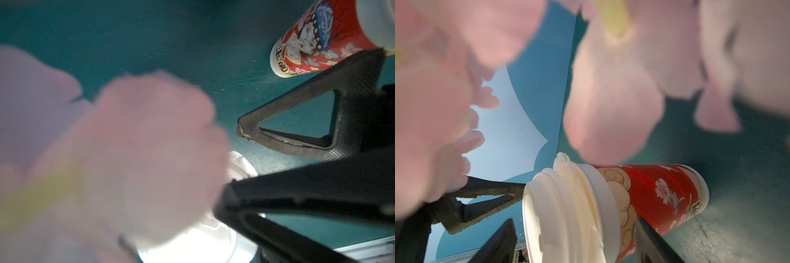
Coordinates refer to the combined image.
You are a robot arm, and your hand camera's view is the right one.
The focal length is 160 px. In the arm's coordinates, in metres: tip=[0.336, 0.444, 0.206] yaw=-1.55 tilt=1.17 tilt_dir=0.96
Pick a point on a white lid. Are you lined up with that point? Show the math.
White lid: pixel (546, 226)
Spot straight below the gripper: (588, 230)
Gap right in the image: about -0.011 m
Gap up in the image: about 0.002 m
Image right, in the arm's axes = (cos(yaw), sin(yaw)) = (cos(-1.55), sin(-1.55)) = (0.021, -1.000)
Image up, in the arm's axes = (-sin(yaw), cos(yaw)) = (1.000, 0.021)
Move = gap right * image right + gap up * image up = -0.011 * (0.021, -1.000) + 0.002 * (1.000, 0.021) = (0.002, 0.011) m
Target = tip + move = (0.336, 0.444) + (0.002, 0.011) = (0.338, 0.455) m
Distance to move = sqrt(0.002^2 + 0.011^2) = 0.011 m
Lined up (within 0.02 m)? 0.011 < 0.02, so yes
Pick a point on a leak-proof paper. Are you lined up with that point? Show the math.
Leak-proof paper: pixel (580, 187)
Spot straight below the gripper: (588, 230)
Gap right in the image: about -0.010 m
Gap up in the image: about 0.023 m
Image right, in the arm's axes = (cos(yaw), sin(yaw)) = (cos(-1.55), sin(-1.55)) = (0.021, -1.000)
Image up, in the arm's axes = (-sin(yaw), cos(yaw)) = (1.000, 0.021)
Move = gap right * image right + gap up * image up = -0.010 * (0.021, -1.000) + 0.023 * (1.000, 0.021) = (0.023, 0.010) m
Target = tip + move = (0.336, 0.444) + (0.023, 0.010) = (0.359, 0.454) m
Distance to move = sqrt(0.023^2 + 0.010^2) = 0.025 m
Lined up (within 0.02 m)? 0.025 >= 0.02, so no
